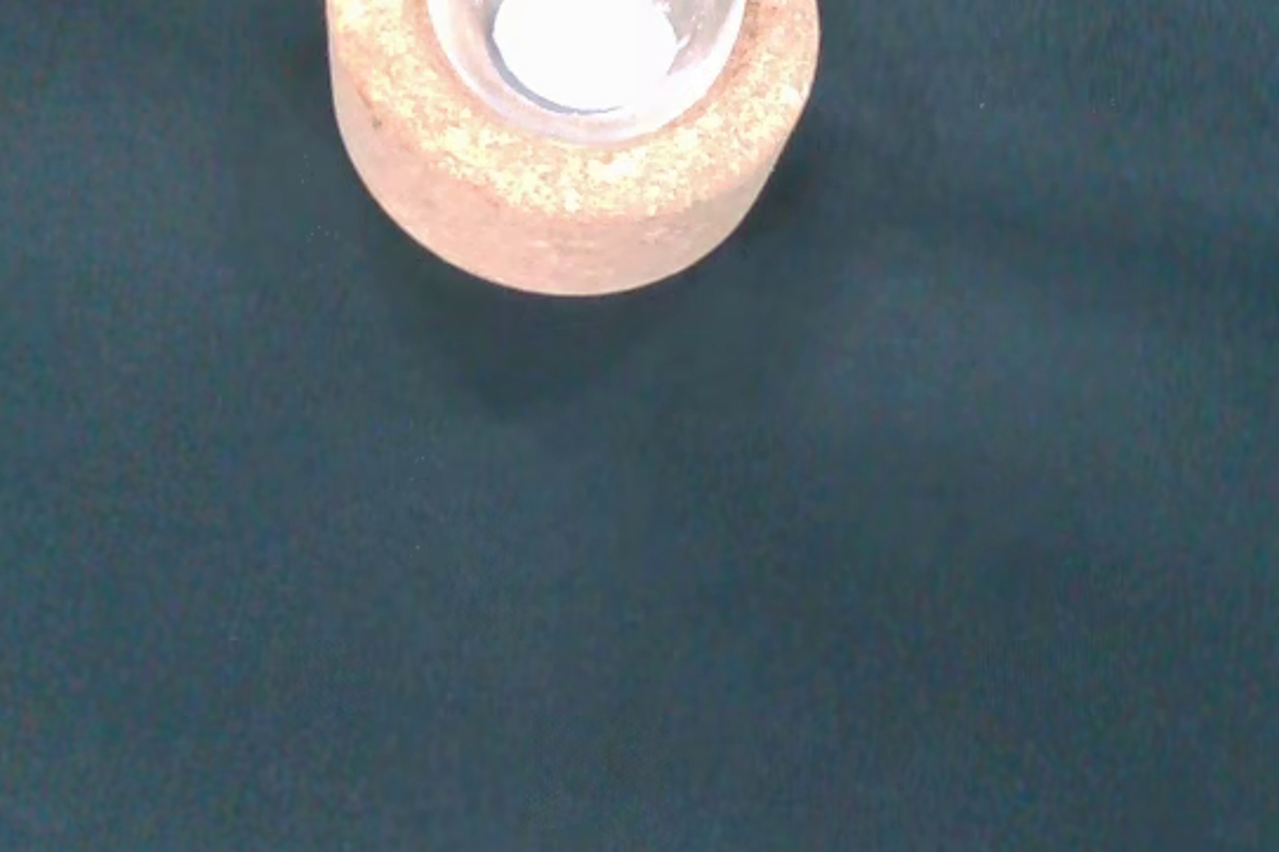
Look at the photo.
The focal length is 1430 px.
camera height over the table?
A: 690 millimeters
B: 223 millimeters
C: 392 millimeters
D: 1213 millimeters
B
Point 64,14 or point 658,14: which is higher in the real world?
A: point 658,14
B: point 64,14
A
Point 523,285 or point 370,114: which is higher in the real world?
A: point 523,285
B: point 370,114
B
